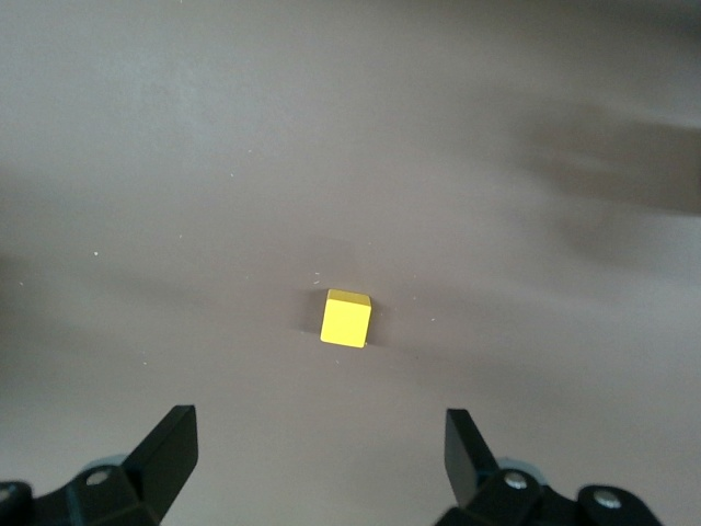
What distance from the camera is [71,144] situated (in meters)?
0.480

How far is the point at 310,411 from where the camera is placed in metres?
0.541

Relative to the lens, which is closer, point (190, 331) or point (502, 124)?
point (502, 124)

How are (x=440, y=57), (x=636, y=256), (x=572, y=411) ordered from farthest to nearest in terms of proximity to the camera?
(x=572, y=411) → (x=636, y=256) → (x=440, y=57)

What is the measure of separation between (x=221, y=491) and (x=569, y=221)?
0.560 metres

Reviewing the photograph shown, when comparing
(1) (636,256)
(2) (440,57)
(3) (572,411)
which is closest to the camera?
(2) (440,57)

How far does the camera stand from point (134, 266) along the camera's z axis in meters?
0.506

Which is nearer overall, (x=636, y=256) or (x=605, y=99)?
(x=605, y=99)

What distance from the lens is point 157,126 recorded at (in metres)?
0.475

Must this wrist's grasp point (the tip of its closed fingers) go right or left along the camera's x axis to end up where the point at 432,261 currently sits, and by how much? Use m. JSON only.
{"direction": "right", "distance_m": 0.104}

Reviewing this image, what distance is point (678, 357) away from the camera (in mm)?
522

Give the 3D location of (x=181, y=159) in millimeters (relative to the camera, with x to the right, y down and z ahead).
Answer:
(-196, -120, 482)

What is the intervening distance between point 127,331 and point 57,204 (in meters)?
0.170

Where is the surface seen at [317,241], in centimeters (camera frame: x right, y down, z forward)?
(-4.2, -2.7, 49.9)

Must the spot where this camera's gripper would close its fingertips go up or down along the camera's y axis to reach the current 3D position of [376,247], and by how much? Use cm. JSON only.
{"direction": "up", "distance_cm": 8.0}

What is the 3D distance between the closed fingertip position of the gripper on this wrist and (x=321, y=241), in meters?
0.347

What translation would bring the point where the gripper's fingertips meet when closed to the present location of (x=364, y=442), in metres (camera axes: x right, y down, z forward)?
(0.025, 0.170, 0.384)

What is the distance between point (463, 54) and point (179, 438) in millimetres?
465

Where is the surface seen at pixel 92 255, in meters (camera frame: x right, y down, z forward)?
(-0.312, -0.011, 0.504)

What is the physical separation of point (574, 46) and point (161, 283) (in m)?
0.541

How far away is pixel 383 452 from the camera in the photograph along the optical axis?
21.69 inches

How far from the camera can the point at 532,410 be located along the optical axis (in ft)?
1.764

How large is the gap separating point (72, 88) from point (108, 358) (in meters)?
0.321

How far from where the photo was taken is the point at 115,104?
1.545 ft

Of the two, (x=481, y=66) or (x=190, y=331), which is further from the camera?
(x=190, y=331)

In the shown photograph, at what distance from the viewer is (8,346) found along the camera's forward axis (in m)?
0.527

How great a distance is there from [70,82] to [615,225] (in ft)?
2.102
